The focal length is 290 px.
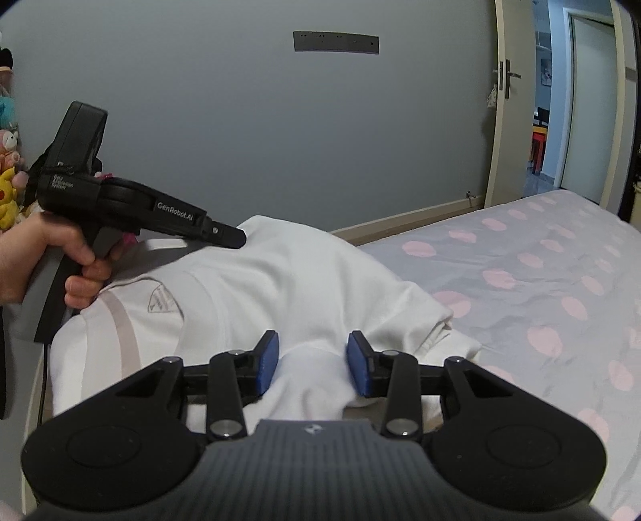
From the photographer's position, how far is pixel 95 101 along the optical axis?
79.6 centimetres

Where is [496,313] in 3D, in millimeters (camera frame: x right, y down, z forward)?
(321, 77, 456)

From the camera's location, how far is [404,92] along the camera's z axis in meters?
1.297

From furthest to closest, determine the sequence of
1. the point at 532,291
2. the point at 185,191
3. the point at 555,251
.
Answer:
the point at 185,191
the point at 555,251
the point at 532,291

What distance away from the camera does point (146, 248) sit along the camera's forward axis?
20.5cm

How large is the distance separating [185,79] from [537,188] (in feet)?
10.392

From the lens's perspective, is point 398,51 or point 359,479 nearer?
point 359,479

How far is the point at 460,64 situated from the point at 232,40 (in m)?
1.280

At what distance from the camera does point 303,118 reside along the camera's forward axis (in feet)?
3.930

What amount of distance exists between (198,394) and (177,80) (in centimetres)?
124.1

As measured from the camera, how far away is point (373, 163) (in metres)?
1.452

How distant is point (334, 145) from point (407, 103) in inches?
18.95

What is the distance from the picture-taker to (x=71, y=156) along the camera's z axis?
13.8 cm

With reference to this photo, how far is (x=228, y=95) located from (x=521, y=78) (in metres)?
1.839

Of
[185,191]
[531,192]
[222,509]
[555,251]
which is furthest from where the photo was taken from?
[531,192]

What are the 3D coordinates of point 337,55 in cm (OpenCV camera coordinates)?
(9.9, -95.8, 108.7)

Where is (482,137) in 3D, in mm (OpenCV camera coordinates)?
(1131, -895, 1655)

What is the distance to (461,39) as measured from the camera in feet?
3.956

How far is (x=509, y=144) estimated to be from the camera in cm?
156.7

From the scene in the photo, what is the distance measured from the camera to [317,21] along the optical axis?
97.1cm

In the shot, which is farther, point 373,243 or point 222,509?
point 373,243

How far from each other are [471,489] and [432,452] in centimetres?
1.2

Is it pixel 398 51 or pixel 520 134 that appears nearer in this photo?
pixel 398 51
